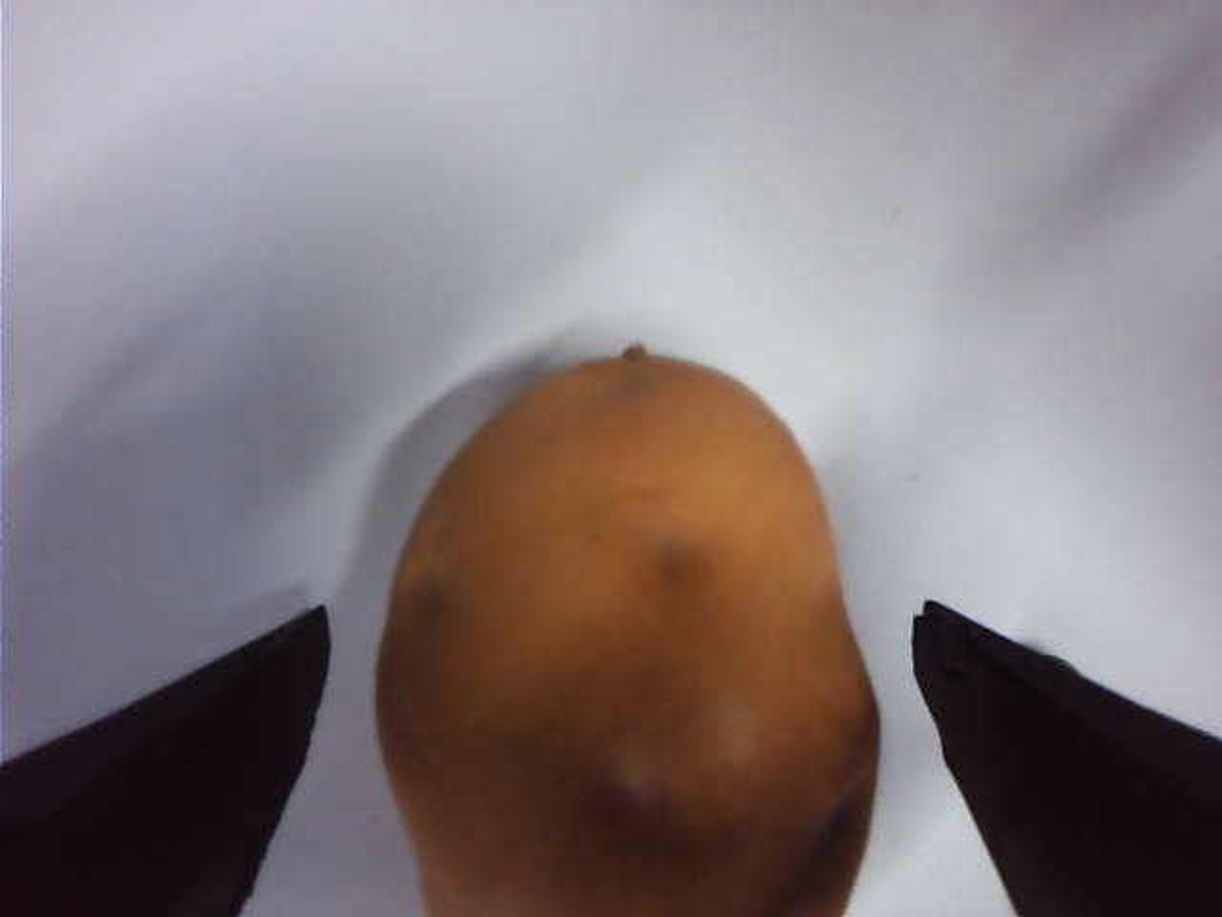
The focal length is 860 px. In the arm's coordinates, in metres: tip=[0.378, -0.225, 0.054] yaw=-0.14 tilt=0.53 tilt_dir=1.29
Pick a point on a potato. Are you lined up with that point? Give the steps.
Potato: at (631, 650)
Going straight down, the gripper lands at: (625, 635)
Offset right in the picture ~ -0.002 m
Offset up in the picture ~ -0.001 m
Picture right, in the arm's axes = (cos(yaw), sin(yaw)) = (cos(-0.14), sin(-0.14)) = (0.990, -0.140)
Picture up, in the arm's axes = (-sin(yaw), cos(yaw)) = (0.140, 0.990)
Move = offset right * picture right + offset up * picture up = -0.002 * (0.990, -0.140) + (-0.001) * (0.140, 0.990) = (-0.002, -0.001) m
Target = tip + move = (0.378, -0.225) + (-0.002, -0.001) = (0.376, -0.226) m
Distance to move = sqrt((-0.002)**2 + (-0.001)**2) = 0.002 m
Lined up (within 0.02 m)? 0.002 < 0.02, so yes
